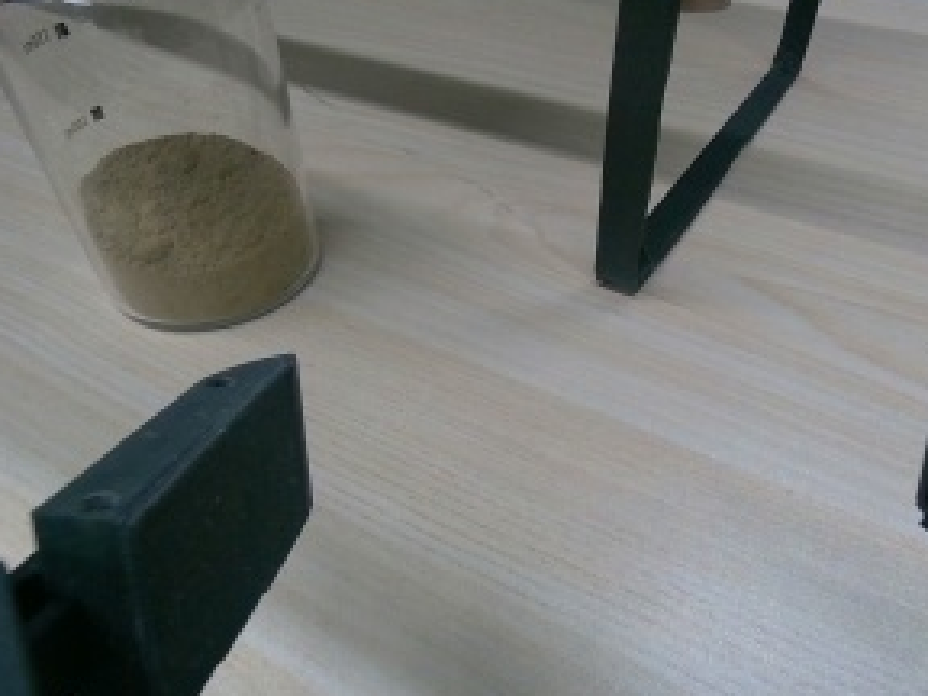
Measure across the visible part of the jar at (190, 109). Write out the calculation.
Real span ≈ 3.2 cm
Endpoints: (40, 155), (284, 82)
Apparent span = √((284 − 40)² + (155 − 82)²) = 255 px
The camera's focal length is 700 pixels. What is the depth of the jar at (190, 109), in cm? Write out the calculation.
Distance = focal length × real span ÷ apparent span = 700 × 3.2 ÷ 255 = 8.8 cm
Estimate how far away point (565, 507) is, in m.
0.085
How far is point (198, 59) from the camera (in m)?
0.087
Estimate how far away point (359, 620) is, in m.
0.073
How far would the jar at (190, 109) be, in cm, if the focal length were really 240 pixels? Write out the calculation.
Distance = focal length × real span ÷ apparent span = 240 × 3.2 ÷ 255 = 3.0 cm
